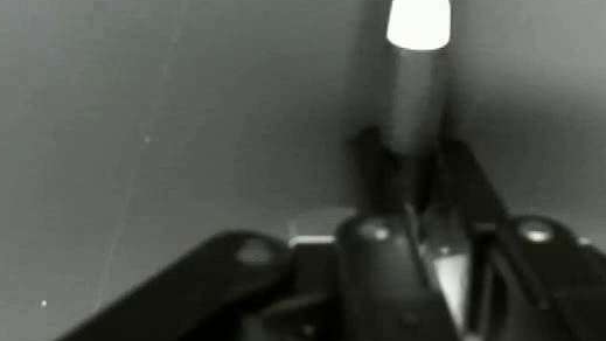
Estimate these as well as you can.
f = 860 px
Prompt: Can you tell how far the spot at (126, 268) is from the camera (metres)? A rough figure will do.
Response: about 0.19 m

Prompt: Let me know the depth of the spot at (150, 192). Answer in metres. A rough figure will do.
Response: about 0.18 m

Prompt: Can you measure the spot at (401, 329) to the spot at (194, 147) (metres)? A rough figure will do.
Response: about 0.09 m

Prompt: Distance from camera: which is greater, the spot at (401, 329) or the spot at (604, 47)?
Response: the spot at (604, 47)

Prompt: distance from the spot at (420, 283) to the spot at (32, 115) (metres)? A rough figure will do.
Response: about 0.10 m

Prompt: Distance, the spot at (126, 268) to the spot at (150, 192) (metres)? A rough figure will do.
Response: about 0.02 m

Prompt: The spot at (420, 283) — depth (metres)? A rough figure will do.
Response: about 0.11 m

